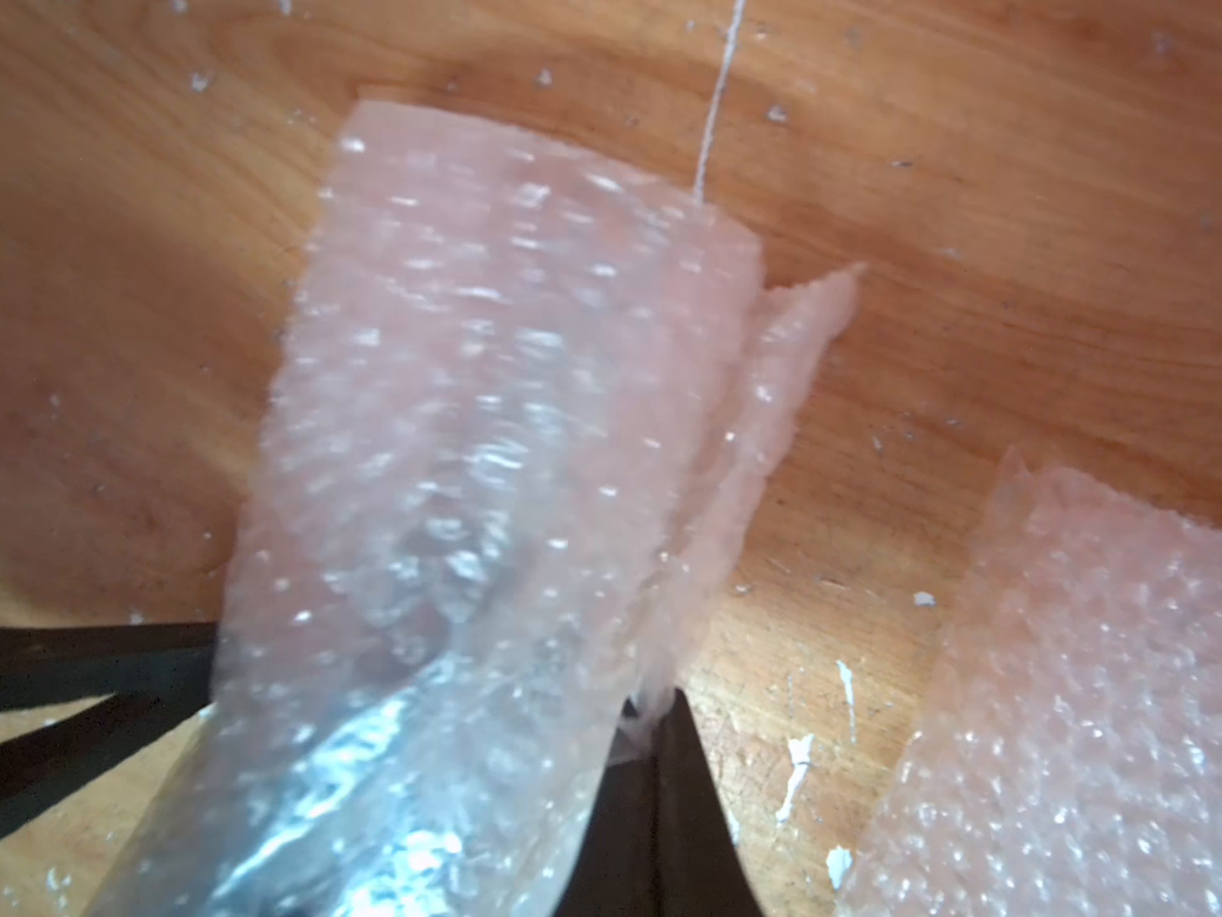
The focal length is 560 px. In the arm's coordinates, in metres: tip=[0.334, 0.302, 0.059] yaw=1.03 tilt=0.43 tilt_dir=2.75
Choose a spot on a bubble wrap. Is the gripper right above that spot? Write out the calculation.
Bubble wrap: pixel (1196, 737)
Spot straight below the gripper: (672, 623)
Error right in the picture ≈ 0.120 m
Error up in the picture ≈ -0.021 m
Picture right, in the arm's axes = (cos(yaw), sin(yaw)) = (cos(1.03), sin(1.03)) = (0.515, 0.857)
Picture up, in the arm's axes = (-sin(yaw), cos(yaw)) = (-0.857, 0.515)
Move = error right * picture right + error up * picture up = 0.120 * (0.515, 0.857) + (-0.021) * (-0.857, 0.515) = (0.080, 0.092) m
Goal = tip + move = (0.334, 0.302) + (0.080, 0.092) = (0.414, 0.394) m
Distance to move = sqrt(0.080^2 + 0.092^2) = 0.122 m
Lined up (within 0.02 m)? 0.122 >= 0.02, so no
